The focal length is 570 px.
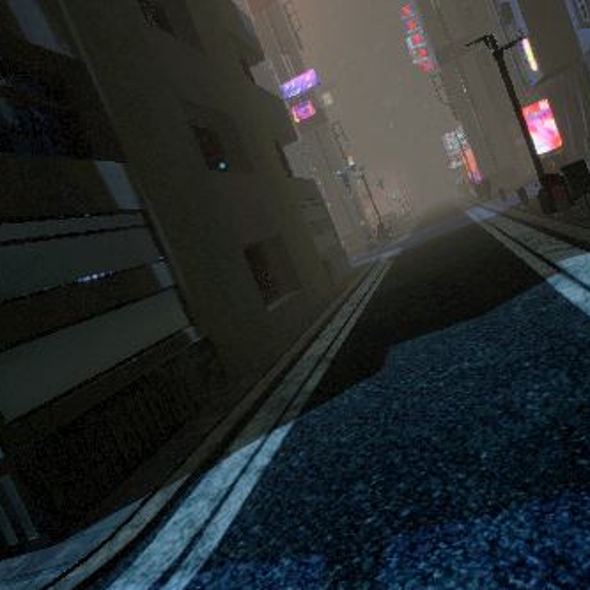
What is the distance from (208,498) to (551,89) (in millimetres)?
29359

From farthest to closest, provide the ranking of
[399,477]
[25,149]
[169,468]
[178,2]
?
1. [178,2]
2. [25,149]
3. [169,468]
4. [399,477]

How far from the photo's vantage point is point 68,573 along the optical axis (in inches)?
154

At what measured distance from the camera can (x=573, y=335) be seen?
463cm

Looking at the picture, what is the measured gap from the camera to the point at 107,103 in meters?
8.18

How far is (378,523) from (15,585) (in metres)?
2.82

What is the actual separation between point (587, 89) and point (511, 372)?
72.3 ft

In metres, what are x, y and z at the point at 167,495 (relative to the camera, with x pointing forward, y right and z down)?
(4.70, -1.08, 1.69)

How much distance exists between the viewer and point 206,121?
1335cm

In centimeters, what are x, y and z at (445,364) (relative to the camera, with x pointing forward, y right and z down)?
(525, 139, 65)

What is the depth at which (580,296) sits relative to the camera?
565 centimetres

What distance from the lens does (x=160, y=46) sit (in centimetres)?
1098

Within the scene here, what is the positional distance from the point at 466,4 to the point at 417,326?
39.0m

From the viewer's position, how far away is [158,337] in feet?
23.9

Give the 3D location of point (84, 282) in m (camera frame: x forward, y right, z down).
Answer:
(6.28, -2.35, -0.13)

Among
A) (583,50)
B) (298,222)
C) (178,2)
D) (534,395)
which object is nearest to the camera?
(534,395)

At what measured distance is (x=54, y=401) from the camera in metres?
5.22

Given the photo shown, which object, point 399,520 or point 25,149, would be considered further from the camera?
point 25,149

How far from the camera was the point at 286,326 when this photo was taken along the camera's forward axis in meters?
11.9

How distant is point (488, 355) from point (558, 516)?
265cm

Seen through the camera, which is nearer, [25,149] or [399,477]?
[399,477]

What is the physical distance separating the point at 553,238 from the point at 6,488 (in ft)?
29.7

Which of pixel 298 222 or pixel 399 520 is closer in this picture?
pixel 399 520
